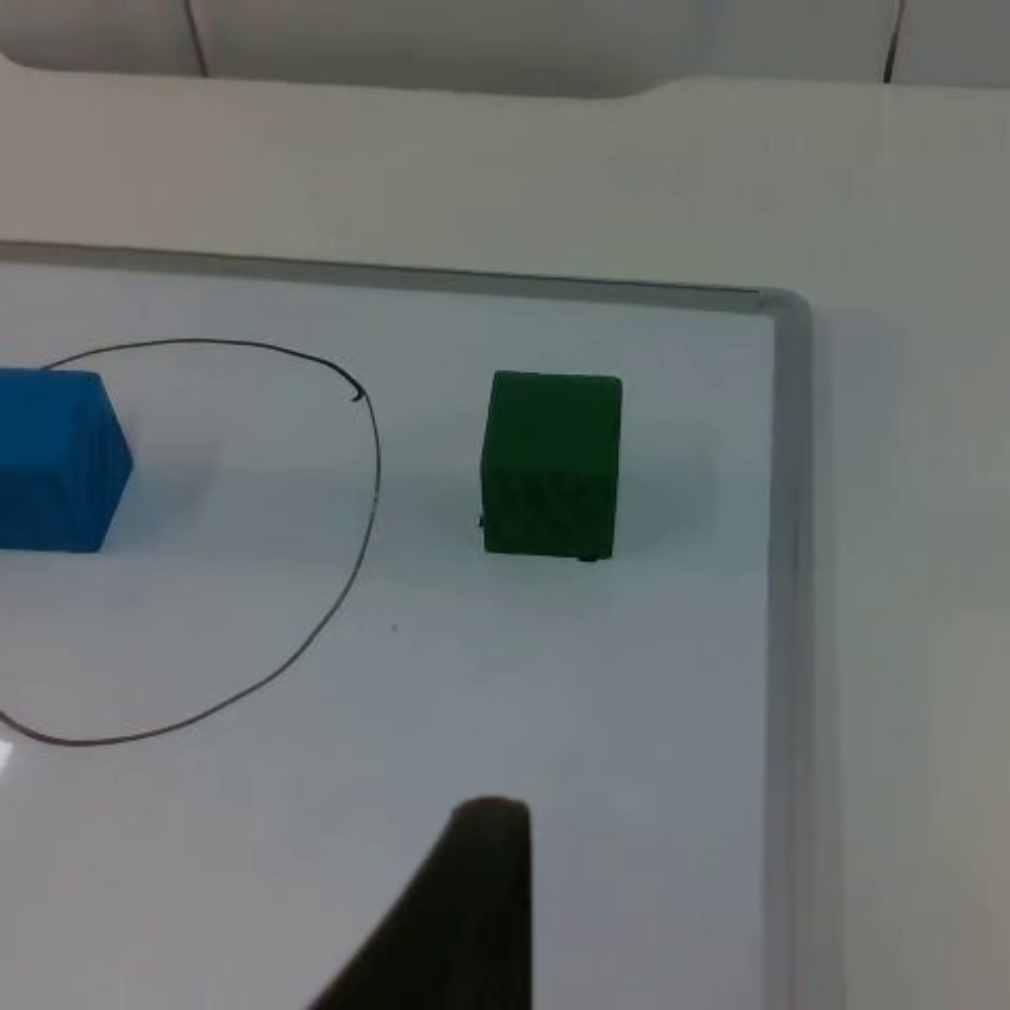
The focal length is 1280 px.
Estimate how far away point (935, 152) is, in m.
0.678
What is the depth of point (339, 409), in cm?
54.2
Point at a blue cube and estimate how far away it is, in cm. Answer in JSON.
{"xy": [26, 457], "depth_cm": 45.1}
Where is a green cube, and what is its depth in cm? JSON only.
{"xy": [554, 426], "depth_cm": 45.9}
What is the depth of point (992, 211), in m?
0.642
